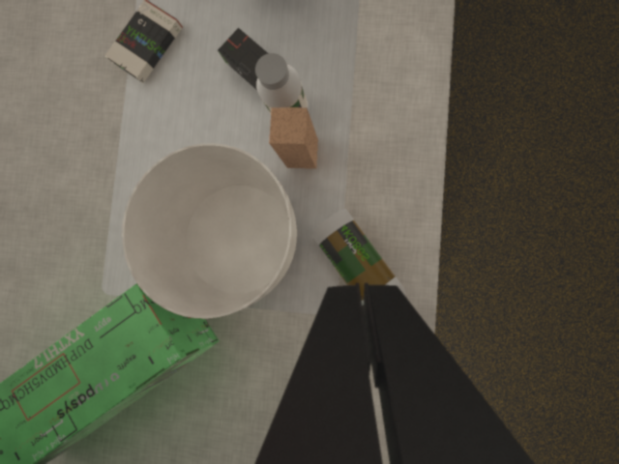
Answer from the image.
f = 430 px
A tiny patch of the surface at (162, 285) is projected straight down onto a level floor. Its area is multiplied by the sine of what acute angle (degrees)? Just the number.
5
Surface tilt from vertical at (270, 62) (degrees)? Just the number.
90
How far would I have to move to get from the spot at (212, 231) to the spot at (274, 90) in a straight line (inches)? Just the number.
7
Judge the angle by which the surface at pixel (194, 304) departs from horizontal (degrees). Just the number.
84
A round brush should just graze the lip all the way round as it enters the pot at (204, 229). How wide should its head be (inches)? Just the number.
6
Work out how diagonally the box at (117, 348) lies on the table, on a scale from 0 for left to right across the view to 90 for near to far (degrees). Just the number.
35
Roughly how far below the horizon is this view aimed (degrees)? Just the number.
81
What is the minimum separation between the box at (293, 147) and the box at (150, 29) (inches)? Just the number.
8
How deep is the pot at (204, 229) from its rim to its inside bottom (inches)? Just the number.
4
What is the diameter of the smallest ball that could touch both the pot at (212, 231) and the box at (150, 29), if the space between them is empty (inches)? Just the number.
6
